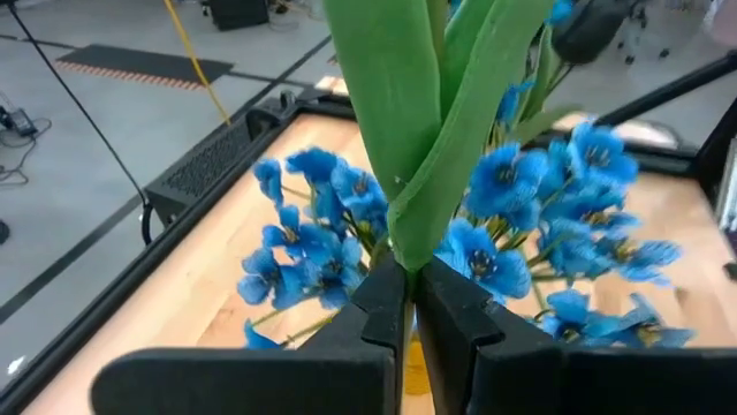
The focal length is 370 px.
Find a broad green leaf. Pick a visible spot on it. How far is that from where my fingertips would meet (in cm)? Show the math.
Where the fingertips would meet: pixel (406, 276), depth ≈ 11.0 cm
Broad green leaf: pixel (380, 28), depth ≈ 7.8 cm
Forward = object depth - fingertip depth = 7.8 - 11.0 = -3.2 cm
Right of the fingertips ≈ -0.8 cm
Down from the fingertips ≈ -5.7 cm
Distance = √(forward² + right² + down²) = √((-3.2)² + (-0.8)² + (-5.7)²) = 6.6 cm
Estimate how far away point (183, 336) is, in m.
0.41
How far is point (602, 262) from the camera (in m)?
0.14
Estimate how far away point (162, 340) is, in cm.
40.8
